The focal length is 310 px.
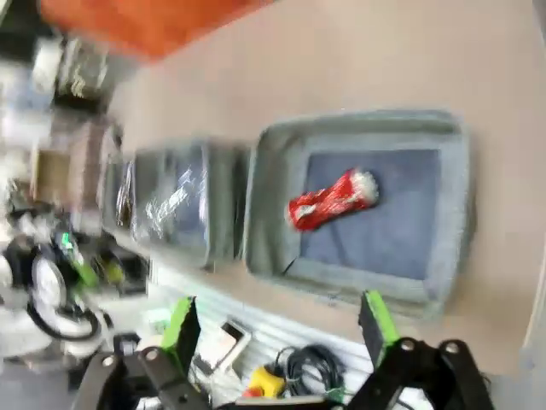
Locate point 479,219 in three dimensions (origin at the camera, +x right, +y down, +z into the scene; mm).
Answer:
(245, 9, 307)

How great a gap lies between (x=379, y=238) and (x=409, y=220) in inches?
1.90

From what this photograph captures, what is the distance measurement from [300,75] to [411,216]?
0.306 m

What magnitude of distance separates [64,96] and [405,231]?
427.2 centimetres

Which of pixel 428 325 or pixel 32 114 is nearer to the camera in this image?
pixel 428 325

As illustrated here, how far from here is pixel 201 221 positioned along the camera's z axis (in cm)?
65.2

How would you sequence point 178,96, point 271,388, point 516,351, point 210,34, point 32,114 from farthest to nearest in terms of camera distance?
point 32,114
point 178,96
point 210,34
point 271,388
point 516,351

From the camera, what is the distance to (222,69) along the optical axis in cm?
64.7

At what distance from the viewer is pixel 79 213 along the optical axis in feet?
6.240

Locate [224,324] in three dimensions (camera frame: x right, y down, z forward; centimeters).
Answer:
(-12.8, 29.9, 77.4)

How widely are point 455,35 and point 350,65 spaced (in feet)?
0.564

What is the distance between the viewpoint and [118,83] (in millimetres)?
3454

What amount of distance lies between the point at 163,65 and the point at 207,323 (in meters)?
0.810

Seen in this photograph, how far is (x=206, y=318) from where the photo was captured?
2.794 ft

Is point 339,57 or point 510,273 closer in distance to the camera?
point 510,273

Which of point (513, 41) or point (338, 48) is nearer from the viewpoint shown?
point (513, 41)

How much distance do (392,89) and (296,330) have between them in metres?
0.519

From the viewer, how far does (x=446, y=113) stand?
10.46 inches

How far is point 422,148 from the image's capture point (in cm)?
34.8

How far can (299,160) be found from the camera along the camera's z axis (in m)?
0.472

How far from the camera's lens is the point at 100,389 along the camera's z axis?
2.82 inches

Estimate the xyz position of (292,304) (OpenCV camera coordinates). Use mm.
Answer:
(31, 152, 485)

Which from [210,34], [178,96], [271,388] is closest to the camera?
[271,388]
